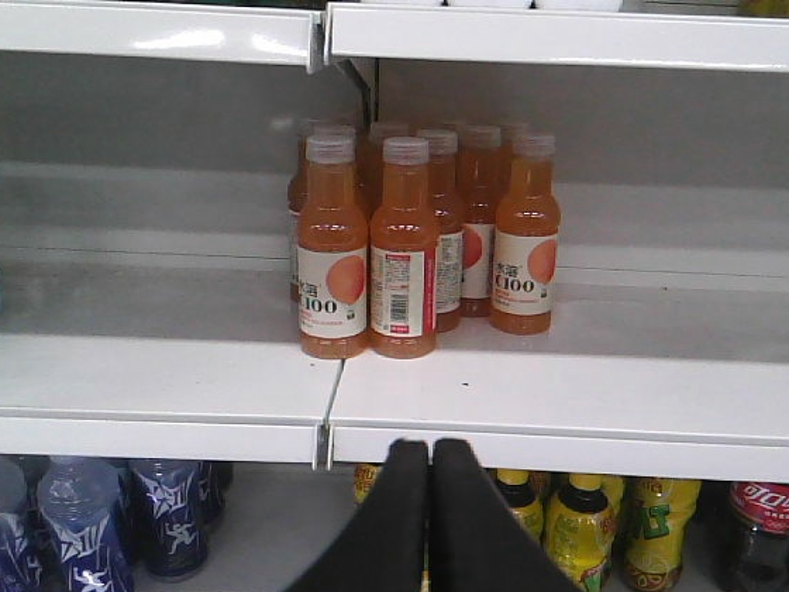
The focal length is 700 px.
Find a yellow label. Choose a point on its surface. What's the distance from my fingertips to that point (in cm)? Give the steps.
Where the fingertips would meet: at (430, 490), depth ≈ 12.0 cm
Yellow label: at (662, 506), depth ≈ 73.8 cm
Forward = object depth − fingertip depth = 73.8 − 12.0 = 61.8 cm
Right of the fingertips ≈ 24.6 cm
Down from the fingertips ≈ 17.1 cm
Total distance = √(forward² + right² + down²) = √(61.8² + 24.6² + 17.1²) = 68.7 cm
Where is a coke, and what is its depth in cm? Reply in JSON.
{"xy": [765, 513], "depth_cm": 73.0}
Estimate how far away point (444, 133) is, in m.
0.658
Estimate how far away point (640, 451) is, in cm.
54.7
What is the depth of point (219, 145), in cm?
80.8
